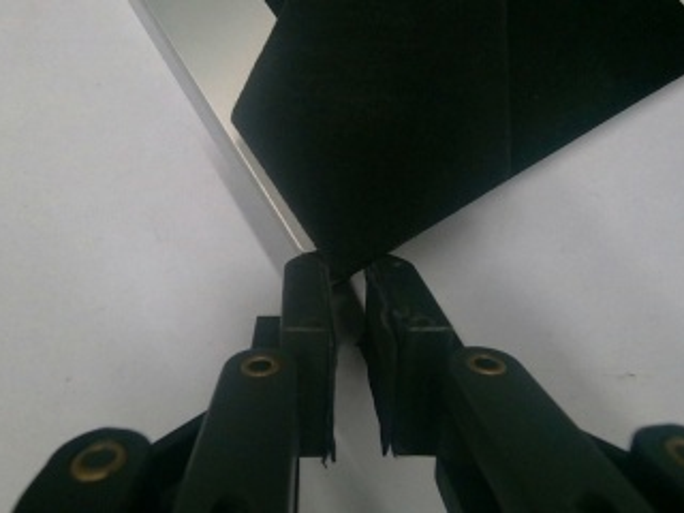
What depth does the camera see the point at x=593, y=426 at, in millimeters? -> 112
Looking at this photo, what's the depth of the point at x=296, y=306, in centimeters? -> 7.7
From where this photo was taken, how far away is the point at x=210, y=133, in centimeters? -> 12.2
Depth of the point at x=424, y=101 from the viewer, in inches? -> 4.2
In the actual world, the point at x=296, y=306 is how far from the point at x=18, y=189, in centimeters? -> 8.8
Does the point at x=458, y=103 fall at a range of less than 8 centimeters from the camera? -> No.
